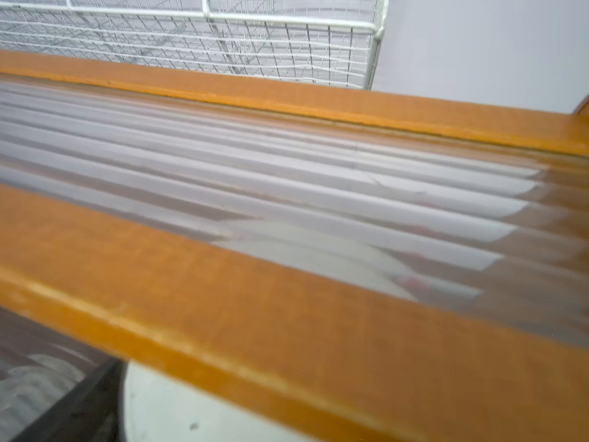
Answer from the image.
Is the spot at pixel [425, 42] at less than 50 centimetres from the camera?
Yes
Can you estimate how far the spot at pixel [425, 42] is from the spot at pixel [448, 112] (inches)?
They're about 10.0 inches apart.
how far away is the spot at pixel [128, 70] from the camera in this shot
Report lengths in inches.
Looks like 4.9 inches.
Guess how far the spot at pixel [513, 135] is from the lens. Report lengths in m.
Maybe 0.088 metres.
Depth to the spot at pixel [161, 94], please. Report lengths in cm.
Approximately 11.3 centimetres.
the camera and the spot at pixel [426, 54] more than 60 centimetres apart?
No
